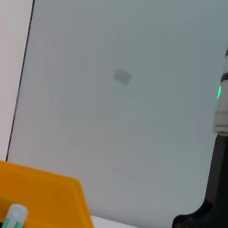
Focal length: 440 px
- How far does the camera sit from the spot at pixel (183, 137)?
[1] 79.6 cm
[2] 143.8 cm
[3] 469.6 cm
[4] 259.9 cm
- [1]
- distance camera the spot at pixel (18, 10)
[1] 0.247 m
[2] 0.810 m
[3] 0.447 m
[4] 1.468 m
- [2]
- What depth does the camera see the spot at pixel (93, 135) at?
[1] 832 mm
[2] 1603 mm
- [1]
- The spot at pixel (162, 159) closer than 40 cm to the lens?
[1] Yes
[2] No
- [2]
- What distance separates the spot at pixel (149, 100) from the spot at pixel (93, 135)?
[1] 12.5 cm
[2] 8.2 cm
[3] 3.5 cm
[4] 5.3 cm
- [1]
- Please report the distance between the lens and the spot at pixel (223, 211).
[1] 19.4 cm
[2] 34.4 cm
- [2]
